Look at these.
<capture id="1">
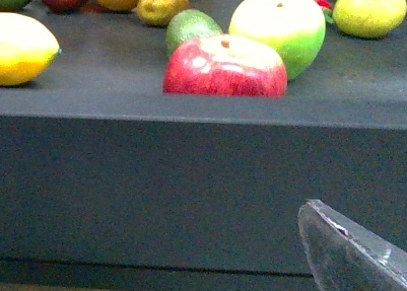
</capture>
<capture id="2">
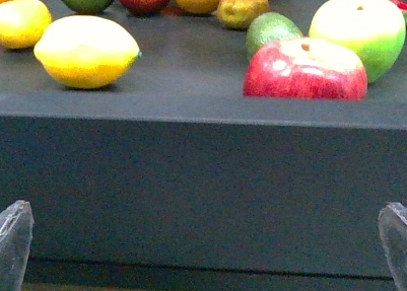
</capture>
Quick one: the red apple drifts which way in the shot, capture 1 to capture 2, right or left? right
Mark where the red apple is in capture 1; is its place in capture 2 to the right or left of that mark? right
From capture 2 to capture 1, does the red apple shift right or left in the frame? left
